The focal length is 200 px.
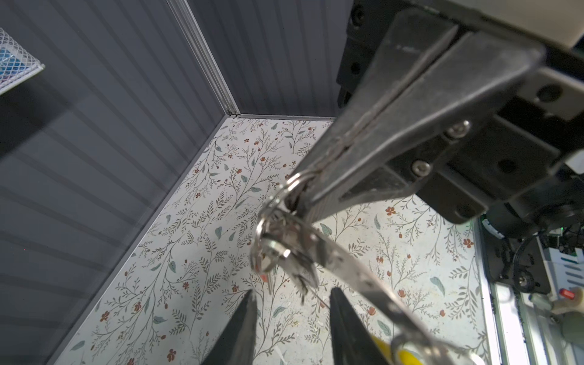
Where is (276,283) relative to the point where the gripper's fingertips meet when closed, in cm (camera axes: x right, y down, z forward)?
(-2.9, 12.8, 29.7)

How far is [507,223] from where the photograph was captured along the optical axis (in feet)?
1.047

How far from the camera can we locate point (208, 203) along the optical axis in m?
0.542

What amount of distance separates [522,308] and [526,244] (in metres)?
0.087

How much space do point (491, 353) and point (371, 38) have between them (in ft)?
1.336

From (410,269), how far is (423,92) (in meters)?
0.374

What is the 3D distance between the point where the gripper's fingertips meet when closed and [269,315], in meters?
0.321

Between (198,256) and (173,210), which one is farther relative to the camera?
(173,210)

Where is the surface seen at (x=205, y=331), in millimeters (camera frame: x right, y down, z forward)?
(-158, 253, 372)

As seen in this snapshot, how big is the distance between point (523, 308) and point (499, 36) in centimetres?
41.4

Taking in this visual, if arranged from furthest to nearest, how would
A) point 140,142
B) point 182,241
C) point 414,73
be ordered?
point 140,142 → point 182,241 → point 414,73

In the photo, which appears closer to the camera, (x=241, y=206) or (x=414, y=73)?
(x=414, y=73)

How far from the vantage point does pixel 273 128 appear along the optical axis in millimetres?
661

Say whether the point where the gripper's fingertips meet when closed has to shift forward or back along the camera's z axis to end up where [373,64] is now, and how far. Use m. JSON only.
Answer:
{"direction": "back", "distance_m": 0.026}

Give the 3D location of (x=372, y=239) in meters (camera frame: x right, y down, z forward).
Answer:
(0.156, 0.102, 0.396)

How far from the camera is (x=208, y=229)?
49.7 cm

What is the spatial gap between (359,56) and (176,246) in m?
0.534

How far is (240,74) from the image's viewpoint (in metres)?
0.684

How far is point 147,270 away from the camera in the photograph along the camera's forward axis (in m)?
0.469

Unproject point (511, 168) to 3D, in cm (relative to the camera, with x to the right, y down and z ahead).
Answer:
(9.0, -0.6, 8.4)

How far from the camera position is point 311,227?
2.56 inches

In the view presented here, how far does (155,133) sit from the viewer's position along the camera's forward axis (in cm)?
56.6

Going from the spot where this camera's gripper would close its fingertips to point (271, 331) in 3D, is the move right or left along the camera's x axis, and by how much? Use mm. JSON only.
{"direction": "left", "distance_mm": 35}

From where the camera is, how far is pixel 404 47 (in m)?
0.068

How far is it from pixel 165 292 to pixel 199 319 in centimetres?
10.7

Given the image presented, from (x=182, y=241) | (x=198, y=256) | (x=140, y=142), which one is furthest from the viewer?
(x=140, y=142)

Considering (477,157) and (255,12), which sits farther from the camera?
(255,12)
